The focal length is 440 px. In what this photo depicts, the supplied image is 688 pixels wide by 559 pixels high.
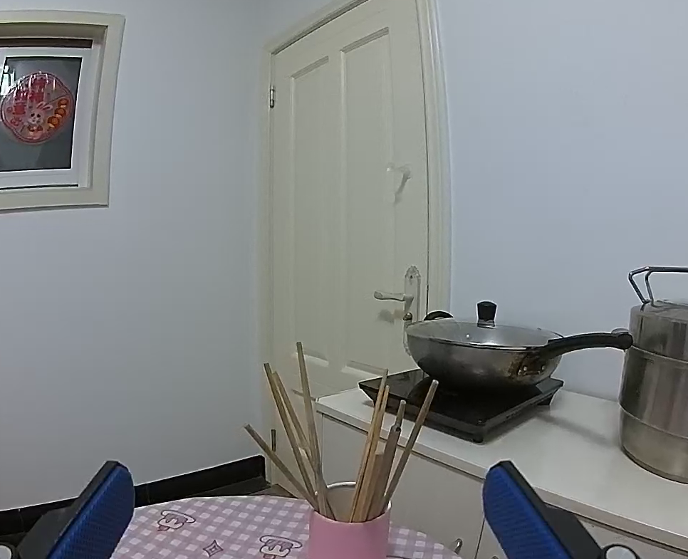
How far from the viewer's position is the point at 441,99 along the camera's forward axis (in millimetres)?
1172

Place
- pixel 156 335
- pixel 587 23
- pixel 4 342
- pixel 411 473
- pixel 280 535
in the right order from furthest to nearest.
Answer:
pixel 156 335, pixel 4 342, pixel 587 23, pixel 411 473, pixel 280 535

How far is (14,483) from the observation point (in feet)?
4.011

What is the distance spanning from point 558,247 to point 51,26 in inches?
76.79

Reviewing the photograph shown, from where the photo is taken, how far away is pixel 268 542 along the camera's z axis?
461 mm

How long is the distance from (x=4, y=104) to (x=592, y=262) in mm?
2032

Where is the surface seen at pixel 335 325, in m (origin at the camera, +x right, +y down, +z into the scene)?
(-0.031, 0.161, 1.561)

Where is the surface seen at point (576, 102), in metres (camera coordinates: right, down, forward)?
(0.549, -0.431, 0.880)

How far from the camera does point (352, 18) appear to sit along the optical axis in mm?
1443

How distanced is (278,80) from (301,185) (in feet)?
1.787

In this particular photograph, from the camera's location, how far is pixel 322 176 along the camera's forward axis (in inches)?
63.16

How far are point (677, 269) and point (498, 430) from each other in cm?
41.1

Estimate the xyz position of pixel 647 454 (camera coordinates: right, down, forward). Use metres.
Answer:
(0.451, 0.232, 0.495)

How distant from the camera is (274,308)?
1.864m

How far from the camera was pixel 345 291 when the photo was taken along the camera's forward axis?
1520 millimetres

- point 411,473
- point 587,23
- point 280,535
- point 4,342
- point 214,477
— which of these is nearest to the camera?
point 280,535

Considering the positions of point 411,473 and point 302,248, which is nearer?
point 411,473

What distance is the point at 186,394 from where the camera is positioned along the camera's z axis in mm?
1729

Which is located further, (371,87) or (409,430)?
(371,87)

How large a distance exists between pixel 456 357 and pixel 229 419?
1.427 m

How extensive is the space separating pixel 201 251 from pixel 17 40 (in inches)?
50.93

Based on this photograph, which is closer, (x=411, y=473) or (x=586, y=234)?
(x=411, y=473)

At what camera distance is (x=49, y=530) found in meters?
0.067
